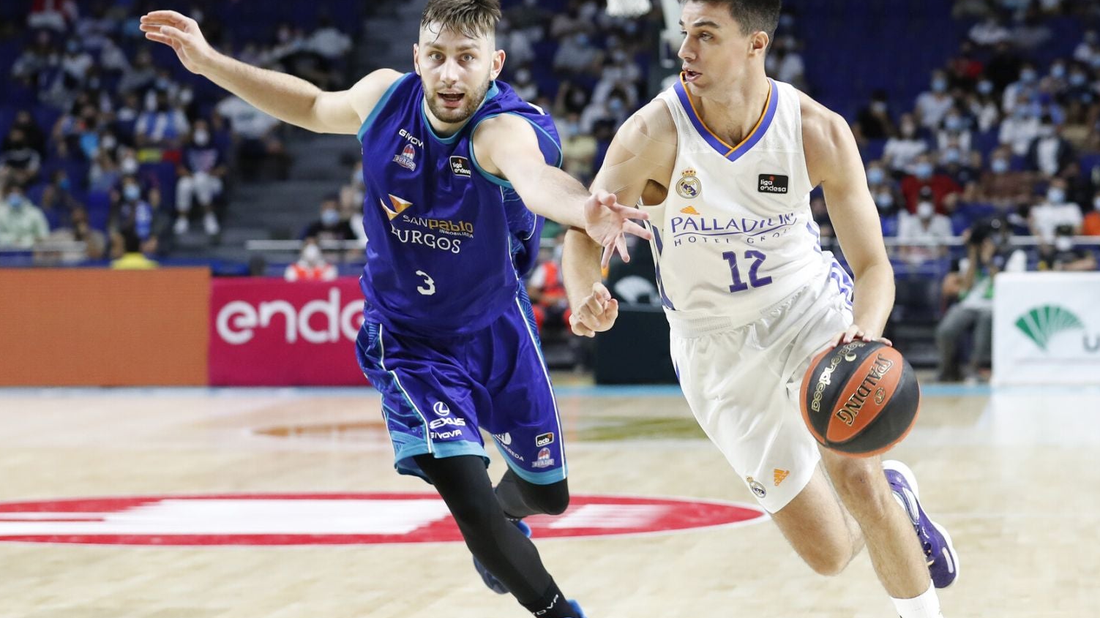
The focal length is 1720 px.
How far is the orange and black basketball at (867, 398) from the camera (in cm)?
439.5
